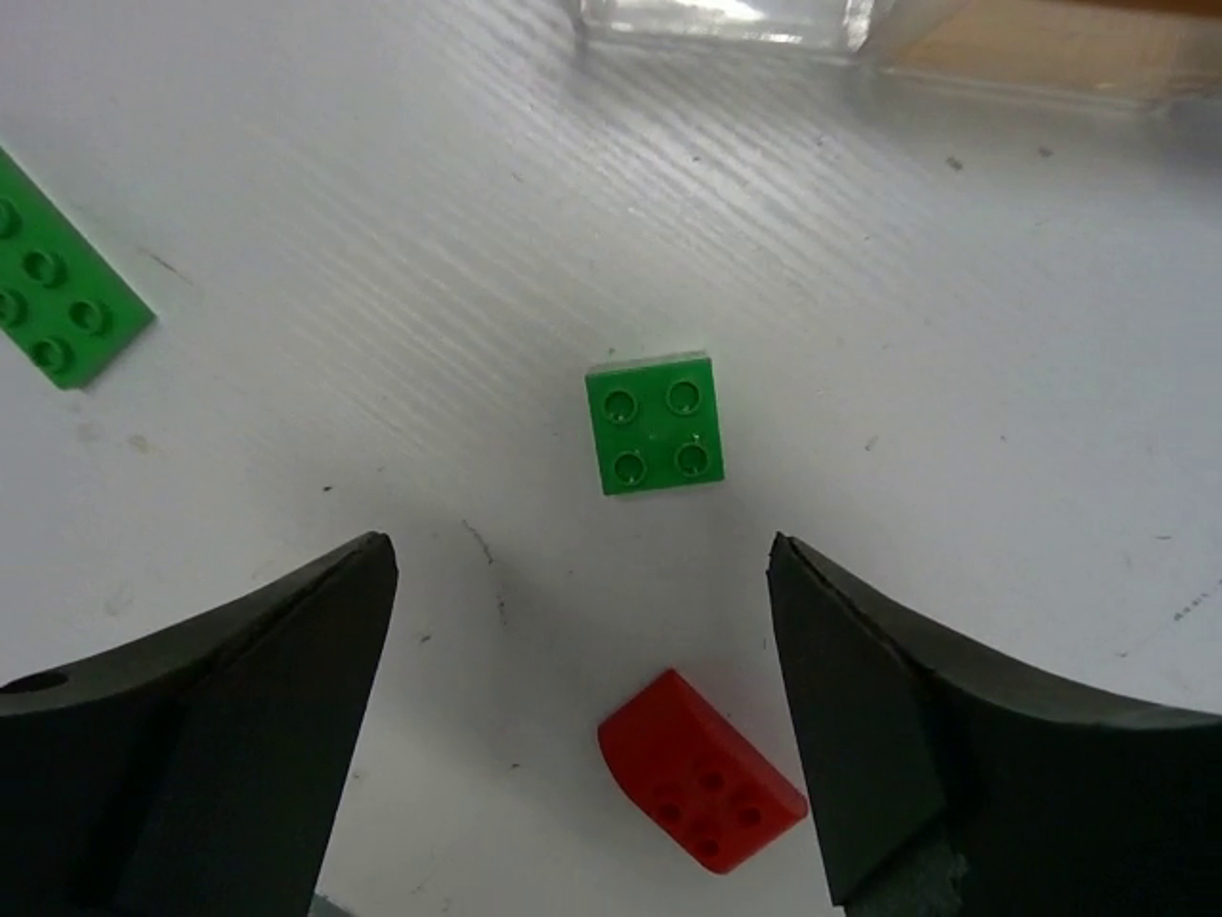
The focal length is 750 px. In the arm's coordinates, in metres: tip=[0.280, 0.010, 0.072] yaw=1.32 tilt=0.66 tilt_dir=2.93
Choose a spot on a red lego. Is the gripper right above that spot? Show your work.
Red lego: pixel (680, 763)
Spot straight below the gripper: (596, 476)
Gap right in the picture ≈ 0.026 m
Gap up in the picture ≈ -0.080 m
Picture right, in the arm's axes = (cos(yaw), sin(yaw)) = (cos(1.32), sin(1.32)) = (0.248, 0.969)
Picture up, in the arm's axes = (-sin(yaw), cos(yaw)) = (-0.969, 0.248)
Move = gap right * picture right + gap up * picture up = 0.026 * (0.248, 0.969) + (-0.080) * (-0.969, 0.248) = (0.084, 0.005) m
Goal = tip + move = (0.280, 0.010) + (0.084, 0.005) = (0.364, 0.015) m
Distance to move = sqrt(0.084^2 + 0.005^2) = 0.084 m
Lined up (within 0.02 m)? 0.084 >= 0.02, so no
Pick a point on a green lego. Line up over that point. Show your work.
Green lego: pixel (652, 405)
Spot straight below the gripper: (596, 476)
Gap right in the picture ≈ 0.015 m
Gap up in the picture ≈ 0.023 m
Picture right, in the arm's axes = (cos(yaw), sin(yaw)) = (cos(1.32), sin(1.32)) = (0.248, 0.969)
Picture up, in the arm's axes = (-sin(yaw), cos(yaw)) = (-0.969, 0.248)
Move = gap right * picture right + gap up * picture up = 0.015 * (0.248, 0.969) + 0.023 * (-0.969, 0.248) = (-0.019, 0.020) m
Goal = tip + move = (0.280, 0.010) + (-0.019, 0.020) = (0.261, 0.030) m
Distance to move = sqrt((-0.019)^2 + 0.020^2) = 0.028 m
Lined up already (within 0.02 m)? 0.028 >= 0.02, so no
